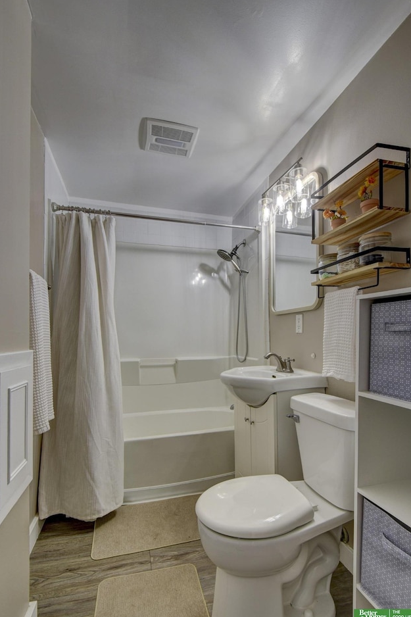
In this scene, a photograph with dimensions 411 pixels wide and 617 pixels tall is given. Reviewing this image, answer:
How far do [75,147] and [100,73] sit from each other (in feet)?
2.24

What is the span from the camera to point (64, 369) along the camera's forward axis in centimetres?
202

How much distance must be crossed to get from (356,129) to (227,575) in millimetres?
1966

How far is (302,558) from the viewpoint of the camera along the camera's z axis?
48.0 inches

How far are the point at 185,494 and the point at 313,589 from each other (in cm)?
116

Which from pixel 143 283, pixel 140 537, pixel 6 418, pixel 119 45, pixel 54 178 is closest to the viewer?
pixel 6 418

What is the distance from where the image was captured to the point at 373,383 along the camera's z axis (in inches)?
42.4

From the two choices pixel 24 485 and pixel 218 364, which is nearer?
pixel 24 485

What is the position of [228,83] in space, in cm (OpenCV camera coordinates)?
(11, -112, 160)

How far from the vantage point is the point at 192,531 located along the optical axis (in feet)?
6.02

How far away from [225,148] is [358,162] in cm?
94

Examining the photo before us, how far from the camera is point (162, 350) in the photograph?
10.2ft

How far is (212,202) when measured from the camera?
120 inches

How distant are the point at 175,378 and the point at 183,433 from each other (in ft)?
2.71

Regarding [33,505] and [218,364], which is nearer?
[33,505]

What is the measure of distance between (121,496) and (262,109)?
2.44 m

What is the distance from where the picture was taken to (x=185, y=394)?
310 cm

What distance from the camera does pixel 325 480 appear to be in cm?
134

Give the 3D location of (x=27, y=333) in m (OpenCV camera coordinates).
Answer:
(-0.68, 0.10, 1.24)

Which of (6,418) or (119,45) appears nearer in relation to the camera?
(6,418)

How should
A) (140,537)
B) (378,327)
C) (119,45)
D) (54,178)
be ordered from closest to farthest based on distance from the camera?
(378,327), (119,45), (140,537), (54,178)

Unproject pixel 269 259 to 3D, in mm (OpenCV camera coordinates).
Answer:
(482, -366, 2399)

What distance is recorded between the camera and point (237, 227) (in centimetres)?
266
